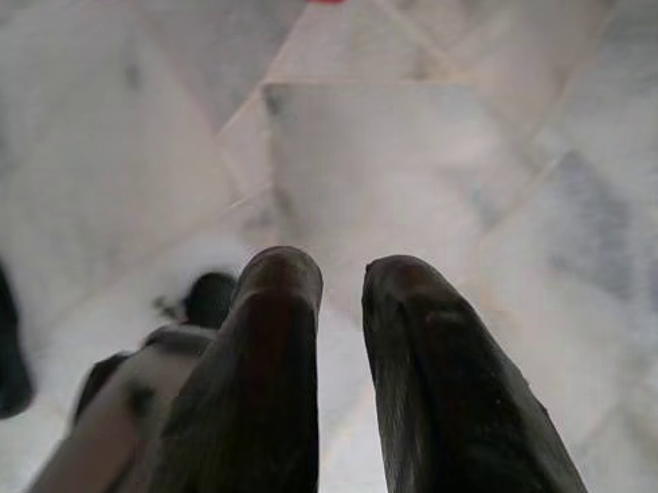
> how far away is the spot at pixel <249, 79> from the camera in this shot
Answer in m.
0.605
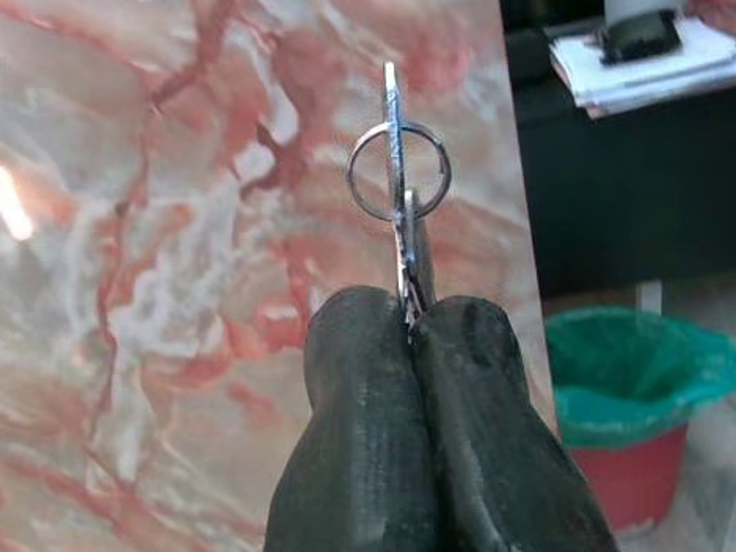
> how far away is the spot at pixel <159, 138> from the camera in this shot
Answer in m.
0.401
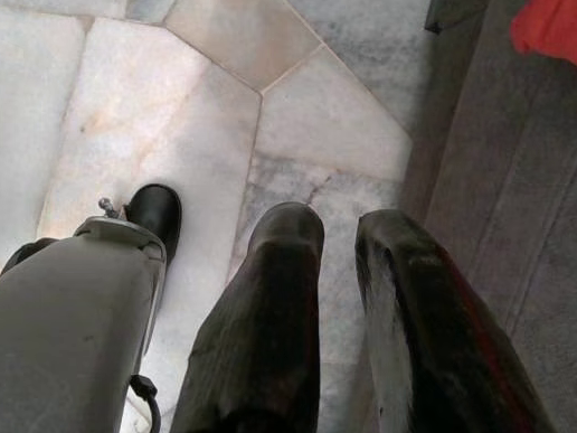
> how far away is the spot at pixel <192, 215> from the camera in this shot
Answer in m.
0.634
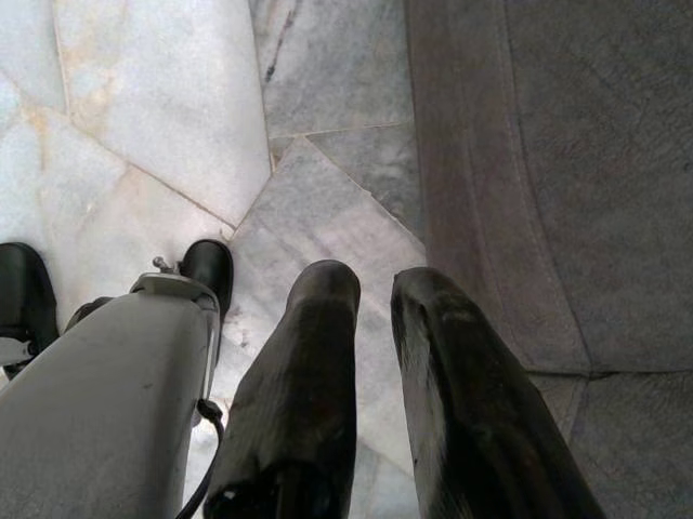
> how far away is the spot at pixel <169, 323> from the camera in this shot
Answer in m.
0.235
